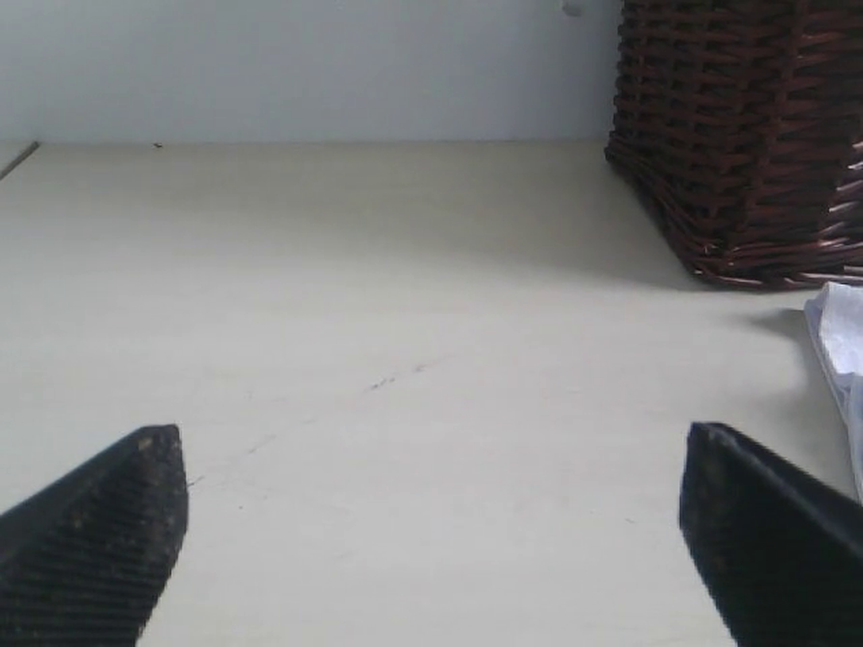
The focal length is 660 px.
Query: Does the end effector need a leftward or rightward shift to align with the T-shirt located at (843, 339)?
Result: For the T-shirt located at (843, 339), it's right.
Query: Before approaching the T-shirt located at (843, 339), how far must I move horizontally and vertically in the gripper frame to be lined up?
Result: Shift 24.7 centimeters right and 9.5 centimeters down.
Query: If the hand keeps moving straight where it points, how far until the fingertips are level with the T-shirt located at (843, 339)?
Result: Around 26.6 centimeters forward.
